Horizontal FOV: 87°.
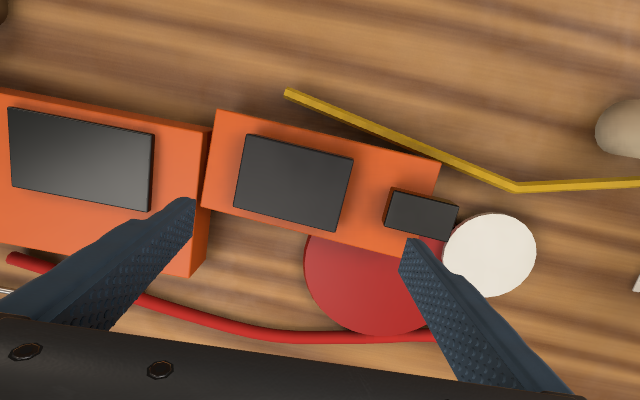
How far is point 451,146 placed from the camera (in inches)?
14.42

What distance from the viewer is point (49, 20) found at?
351 mm

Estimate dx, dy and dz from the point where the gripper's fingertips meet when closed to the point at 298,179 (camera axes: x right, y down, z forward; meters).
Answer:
(-0.008, -0.041, 0.098)

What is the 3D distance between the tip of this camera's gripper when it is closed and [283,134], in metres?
0.145

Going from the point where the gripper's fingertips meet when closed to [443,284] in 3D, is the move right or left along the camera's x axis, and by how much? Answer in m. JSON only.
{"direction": "right", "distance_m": 0.068}

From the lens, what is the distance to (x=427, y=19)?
0.335 meters

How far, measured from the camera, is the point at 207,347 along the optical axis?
7.2 centimetres

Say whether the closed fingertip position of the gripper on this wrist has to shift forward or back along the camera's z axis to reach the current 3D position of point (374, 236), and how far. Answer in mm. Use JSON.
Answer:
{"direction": "forward", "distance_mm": 125}

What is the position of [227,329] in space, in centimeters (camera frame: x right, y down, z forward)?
(-11.5, 16.2, 42.2)

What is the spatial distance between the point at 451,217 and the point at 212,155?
0.232m

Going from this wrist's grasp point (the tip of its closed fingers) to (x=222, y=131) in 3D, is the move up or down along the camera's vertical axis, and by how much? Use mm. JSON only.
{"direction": "up", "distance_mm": 89}

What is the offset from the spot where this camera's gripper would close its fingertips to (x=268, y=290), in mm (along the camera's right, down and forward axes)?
(-53, 91, 216)

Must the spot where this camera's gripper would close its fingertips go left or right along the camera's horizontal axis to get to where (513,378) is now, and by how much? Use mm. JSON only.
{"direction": "right", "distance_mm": 69}

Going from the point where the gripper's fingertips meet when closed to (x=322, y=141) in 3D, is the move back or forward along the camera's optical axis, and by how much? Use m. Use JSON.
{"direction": "forward", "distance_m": 0.112}

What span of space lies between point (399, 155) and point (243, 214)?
0.163 metres

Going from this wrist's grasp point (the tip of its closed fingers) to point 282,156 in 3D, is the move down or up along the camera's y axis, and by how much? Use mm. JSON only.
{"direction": "up", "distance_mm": 61}

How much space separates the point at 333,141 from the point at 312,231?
0.091 metres

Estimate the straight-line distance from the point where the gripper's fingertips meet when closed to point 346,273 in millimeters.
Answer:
202

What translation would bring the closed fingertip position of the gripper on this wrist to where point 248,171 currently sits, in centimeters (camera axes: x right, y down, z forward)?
(-5.4, -4.8, 10.1)

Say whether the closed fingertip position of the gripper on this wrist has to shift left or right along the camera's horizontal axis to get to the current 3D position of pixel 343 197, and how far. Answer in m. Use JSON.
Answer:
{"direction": "right", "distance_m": 0.033}
